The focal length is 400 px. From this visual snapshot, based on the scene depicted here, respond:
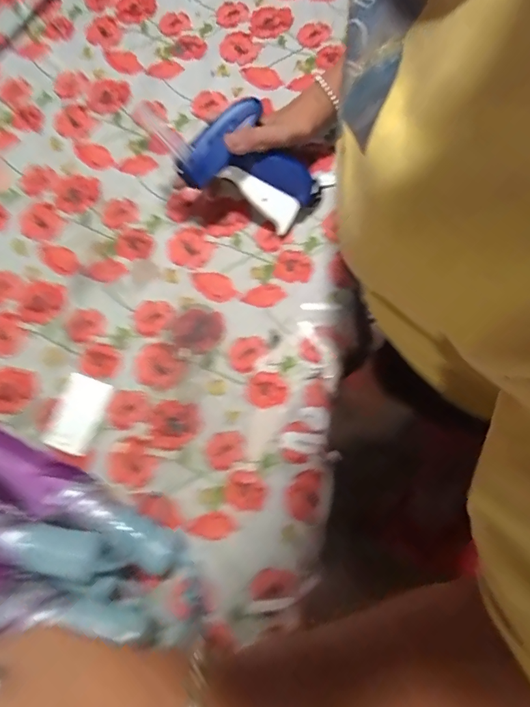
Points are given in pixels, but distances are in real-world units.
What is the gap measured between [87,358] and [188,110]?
0.306m

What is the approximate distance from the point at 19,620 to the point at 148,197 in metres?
0.400

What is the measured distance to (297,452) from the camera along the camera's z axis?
1.259 feet

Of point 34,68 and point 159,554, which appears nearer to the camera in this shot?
point 159,554

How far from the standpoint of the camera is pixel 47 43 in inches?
20.03

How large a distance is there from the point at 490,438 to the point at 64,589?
0.324 meters

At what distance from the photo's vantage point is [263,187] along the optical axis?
40.1 cm

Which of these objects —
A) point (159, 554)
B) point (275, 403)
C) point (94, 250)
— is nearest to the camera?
point (159, 554)

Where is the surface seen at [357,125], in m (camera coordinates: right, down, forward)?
(0.051, -0.125, 0.221)

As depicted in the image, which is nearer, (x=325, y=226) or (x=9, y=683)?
(x=9, y=683)

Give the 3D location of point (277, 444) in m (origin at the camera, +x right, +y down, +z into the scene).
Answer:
(0.012, 0.087, 0.387)

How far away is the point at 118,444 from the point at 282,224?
27.6cm

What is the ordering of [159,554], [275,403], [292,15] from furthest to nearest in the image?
[292,15] > [275,403] > [159,554]

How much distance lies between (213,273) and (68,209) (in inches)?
7.28

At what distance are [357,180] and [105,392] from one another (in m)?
0.308

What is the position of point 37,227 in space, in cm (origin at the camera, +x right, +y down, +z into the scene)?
(-25.1, -13.9, 44.4)

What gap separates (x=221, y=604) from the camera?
357 mm

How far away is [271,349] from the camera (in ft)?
1.325

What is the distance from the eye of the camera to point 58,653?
0.193m

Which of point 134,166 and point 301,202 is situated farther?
point 134,166

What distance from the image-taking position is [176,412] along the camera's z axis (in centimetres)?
40.0

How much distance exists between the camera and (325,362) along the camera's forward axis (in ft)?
1.318

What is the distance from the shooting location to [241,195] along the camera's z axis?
45.1 centimetres
